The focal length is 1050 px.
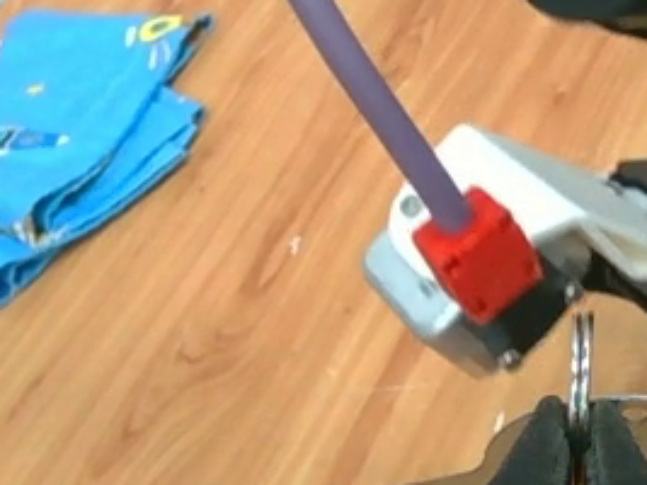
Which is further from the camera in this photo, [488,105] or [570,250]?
[488,105]

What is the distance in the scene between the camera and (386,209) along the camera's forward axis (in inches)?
19.77

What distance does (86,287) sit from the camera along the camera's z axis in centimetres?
56.0

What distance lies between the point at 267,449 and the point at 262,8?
31.0cm

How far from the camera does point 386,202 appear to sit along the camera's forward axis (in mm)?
505

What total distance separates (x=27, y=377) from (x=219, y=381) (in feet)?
0.352

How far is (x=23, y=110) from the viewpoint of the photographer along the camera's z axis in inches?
25.67

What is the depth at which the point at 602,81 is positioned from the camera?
0.496 meters

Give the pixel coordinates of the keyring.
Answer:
[580, 347]

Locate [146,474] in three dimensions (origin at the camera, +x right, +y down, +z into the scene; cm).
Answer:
(-7.1, 9.7, 46.5)

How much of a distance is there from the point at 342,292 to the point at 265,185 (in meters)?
0.094

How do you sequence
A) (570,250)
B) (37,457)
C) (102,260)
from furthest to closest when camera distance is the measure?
1. (102,260)
2. (37,457)
3. (570,250)

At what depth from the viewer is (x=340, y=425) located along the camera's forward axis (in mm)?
436

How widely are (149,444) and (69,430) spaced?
45 millimetres

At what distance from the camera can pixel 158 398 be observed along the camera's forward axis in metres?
0.489

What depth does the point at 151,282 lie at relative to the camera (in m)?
0.541

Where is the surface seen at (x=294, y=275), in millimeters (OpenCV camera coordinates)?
(-11, 15, 502)

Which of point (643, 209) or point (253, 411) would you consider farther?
point (253, 411)
